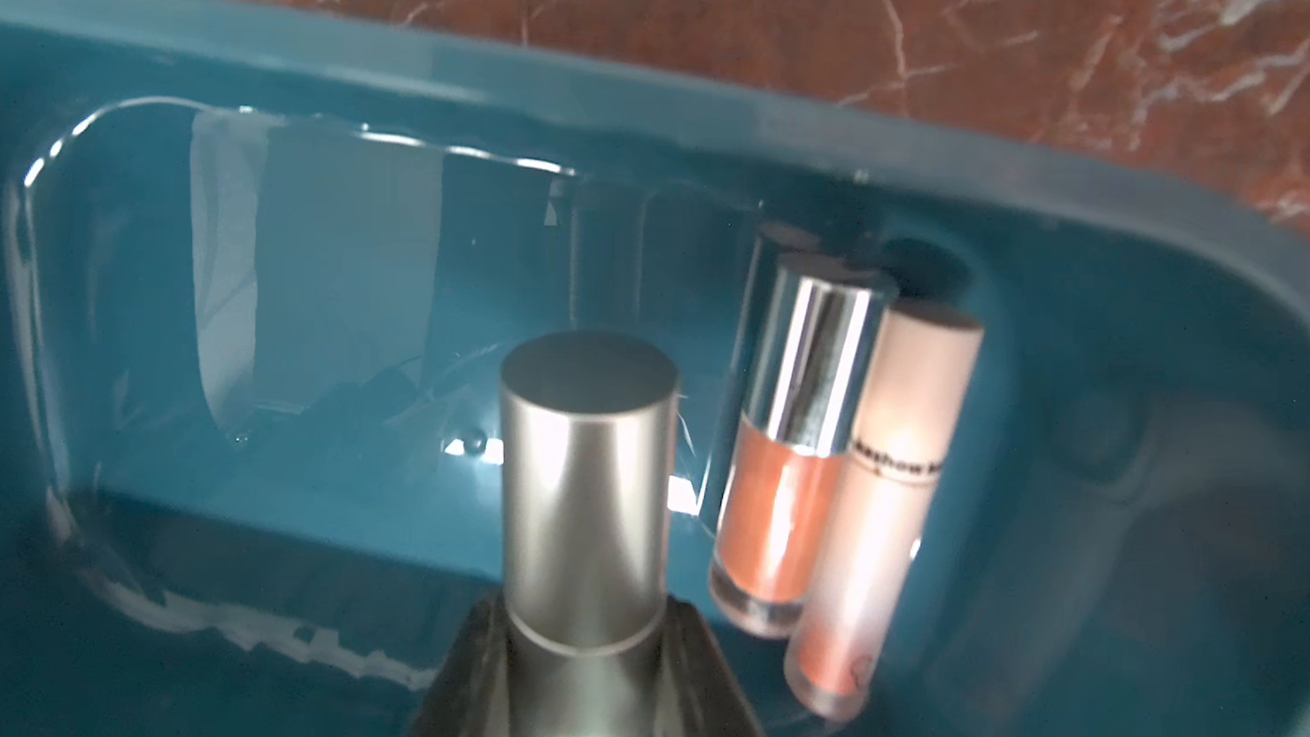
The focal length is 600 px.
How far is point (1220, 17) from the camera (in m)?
0.111
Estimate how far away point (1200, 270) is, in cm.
6.2
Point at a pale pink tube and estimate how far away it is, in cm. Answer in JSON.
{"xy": [931, 337], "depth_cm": 11.1}
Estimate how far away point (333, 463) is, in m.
0.151
